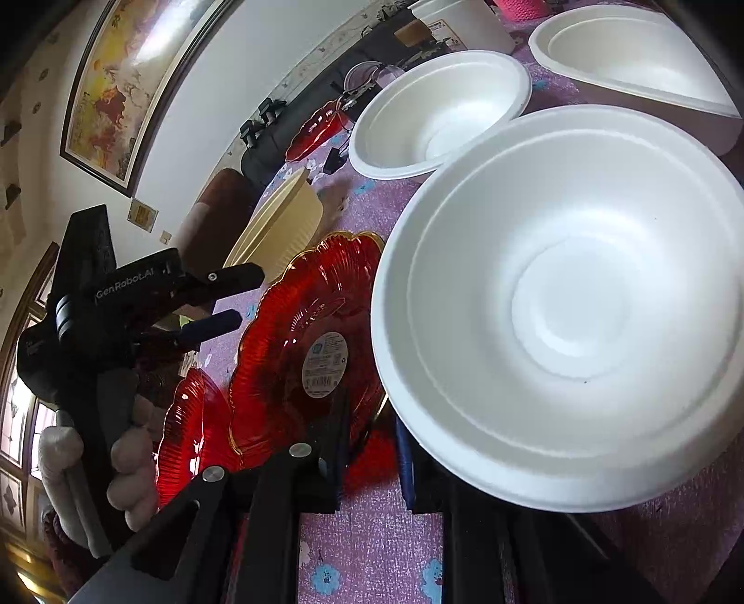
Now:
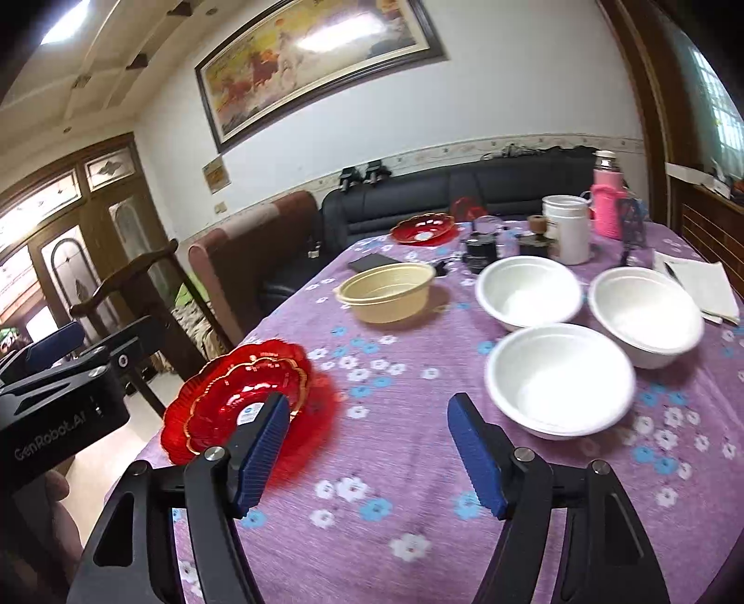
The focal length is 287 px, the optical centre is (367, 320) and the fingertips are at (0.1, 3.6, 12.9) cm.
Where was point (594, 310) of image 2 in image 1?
[561, 75]
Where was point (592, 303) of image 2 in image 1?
[548, 64]
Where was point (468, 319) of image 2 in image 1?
[374, 203]
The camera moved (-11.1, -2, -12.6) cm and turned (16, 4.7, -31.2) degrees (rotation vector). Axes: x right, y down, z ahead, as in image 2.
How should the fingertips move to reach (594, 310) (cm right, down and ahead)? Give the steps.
Match in image 1: (561, 75)
Lens distortion: too large to triangulate
Depth ≈ 22.1 cm
Right of the camera ≈ 22.9 cm
Down from the camera ≈ -1.1 cm
Offset = (right, down, depth) - fingertips = (22.9, -1.1, 22.1) - (0.1, 3.6, 12.9) = (22.8, -4.7, 9.2) cm
Between the fingers? no
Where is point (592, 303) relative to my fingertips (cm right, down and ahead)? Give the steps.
Match in image 1: (548, 64)
Lens distortion: too large to triangulate
Depth ≈ 22.9 cm
Right of the camera ≈ 23.4 cm
Down from the camera ≈ -1.8 cm
Offset = (right, down, depth) - fingertips = (23.4, -1.8, 22.9) - (0.1, 3.6, 12.9) = (23.3, -5.4, 10.0) cm
Between the fingers? no
